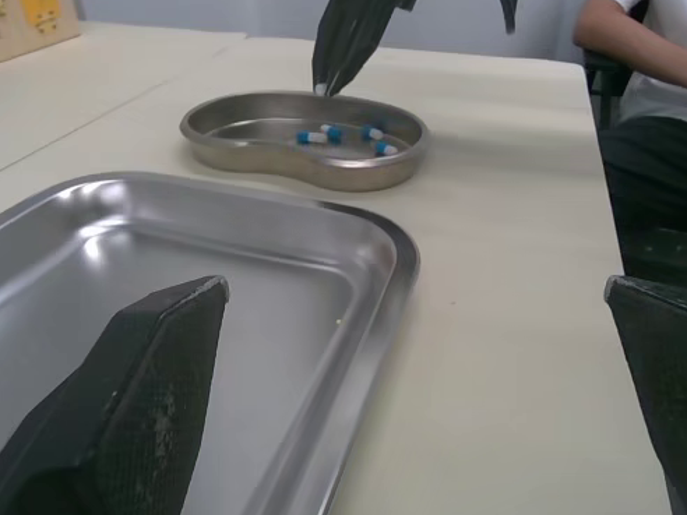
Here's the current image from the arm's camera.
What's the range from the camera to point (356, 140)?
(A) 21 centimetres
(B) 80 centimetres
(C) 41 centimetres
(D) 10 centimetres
C
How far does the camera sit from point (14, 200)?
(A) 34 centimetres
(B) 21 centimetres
A
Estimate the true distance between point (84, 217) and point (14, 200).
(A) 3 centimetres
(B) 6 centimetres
B
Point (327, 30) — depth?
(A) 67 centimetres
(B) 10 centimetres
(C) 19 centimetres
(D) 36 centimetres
D
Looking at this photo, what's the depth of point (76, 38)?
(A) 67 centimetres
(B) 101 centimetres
A
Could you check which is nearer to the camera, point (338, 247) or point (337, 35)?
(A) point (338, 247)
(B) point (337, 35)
A
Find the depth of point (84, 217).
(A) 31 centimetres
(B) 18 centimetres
A
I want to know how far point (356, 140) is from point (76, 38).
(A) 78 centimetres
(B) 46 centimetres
B
